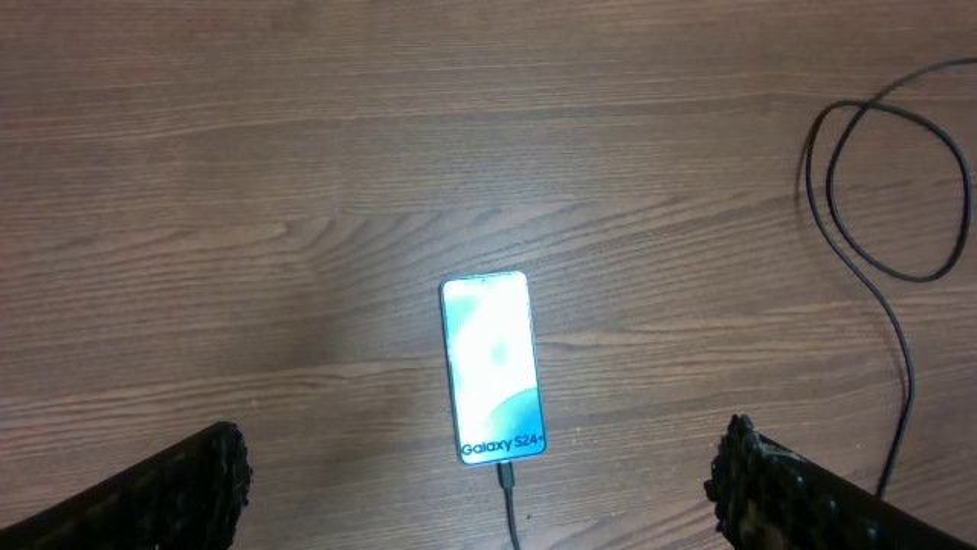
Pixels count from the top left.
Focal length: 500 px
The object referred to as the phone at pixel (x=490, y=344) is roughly 16 cm long.
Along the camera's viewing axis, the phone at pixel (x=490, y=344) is 43 cm out.
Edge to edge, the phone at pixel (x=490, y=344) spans 7 cm.
